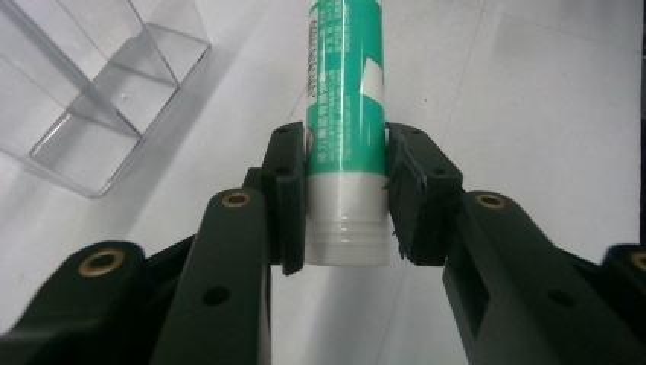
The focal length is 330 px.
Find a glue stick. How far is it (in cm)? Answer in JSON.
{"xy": [346, 131], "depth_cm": 8.7}
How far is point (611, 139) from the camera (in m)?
0.20
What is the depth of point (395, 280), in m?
0.16
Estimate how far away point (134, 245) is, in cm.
6.4
